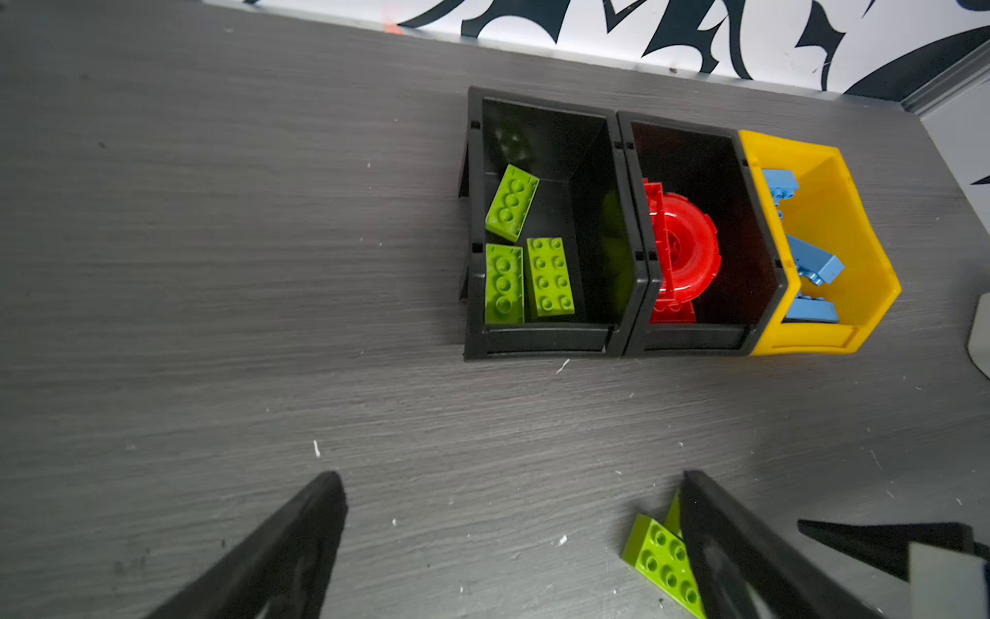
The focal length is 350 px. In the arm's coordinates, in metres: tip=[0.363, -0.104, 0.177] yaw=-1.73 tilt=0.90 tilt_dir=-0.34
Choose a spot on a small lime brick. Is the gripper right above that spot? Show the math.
Small lime brick: at (548, 280)
Going straight down, the gripper lands at: (452, 474)
Gap right in the picture: about 0.066 m
Gap up in the picture: about 0.131 m
Picture right, in the arm's axes = (cos(yaw), sin(yaw)) = (cos(-1.73), sin(-1.73)) = (-0.159, -0.987)
Picture up, in the arm's axes = (-sin(yaw), cos(yaw)) = (0.987, -0.159)
Move = gap right * picture right + gap up * picture up = 0.066 * (-0.159, -0.987) + 0.131 * (0.987, -0.159) = (0.119, -0.086) m
New position = tip + move = (0.363, -0.104) + (0.119, -0.086) = (0.482, -0.190) m
Length of the move = sqrt(0.119^2 + (-0.086)^2) = 0.147 m
Lined up (within 0.02 m)? 0.147 >= 0.02, so no
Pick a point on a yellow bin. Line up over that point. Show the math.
Yellow bin: at (826, 220)
Going straight down, the gripper lands at: (452, 474)
Gap right in the picture: about 0.345 m
Gap up in the picture: about 0.204 m
Picture right, in the arm's axes = (cos(yaw), sin(yaw)) = (cos(-1.73), sin(-1.73)) = (-0.159, -0.987)
Picture up, in the arm's axes = (-sin(yaw), cos(yaw)) = (0.987, -0.159)
Move = gap right * picture right + gap up * picture up = 0.345 * (-0.159, -0.987) + 0.204 * (0.987, -0.159) = (0.146, -0.373) m
New position = tip + move = (0.363, -0.104) + (0.146, -0.373) = (0.509, -0.477) m
Length of the move = sqrt(0.146^2 + (-0.373)^2) = 0.401 m
Lined up before moving (within 0.02 m)? 0.401 >= 0.02, so no
